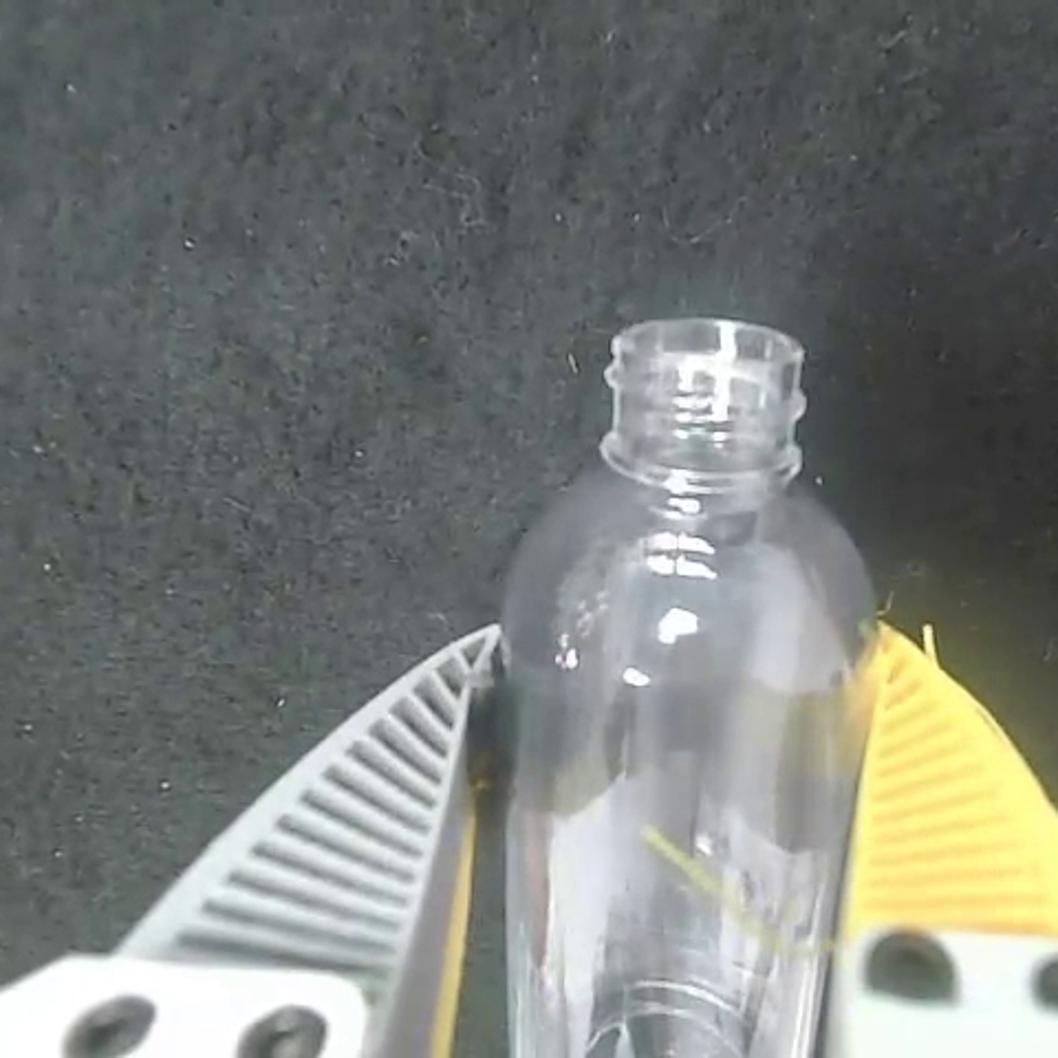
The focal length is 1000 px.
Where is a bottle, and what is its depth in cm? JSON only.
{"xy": [691, 600], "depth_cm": 10.4}
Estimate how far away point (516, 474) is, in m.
0.168
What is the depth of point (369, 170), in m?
0.154
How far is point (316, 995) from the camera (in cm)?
7.3
